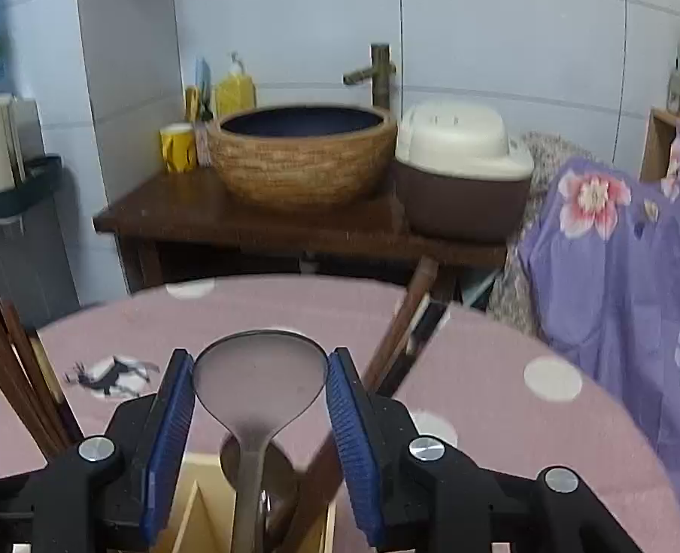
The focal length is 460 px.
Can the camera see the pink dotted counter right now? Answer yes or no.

Yes

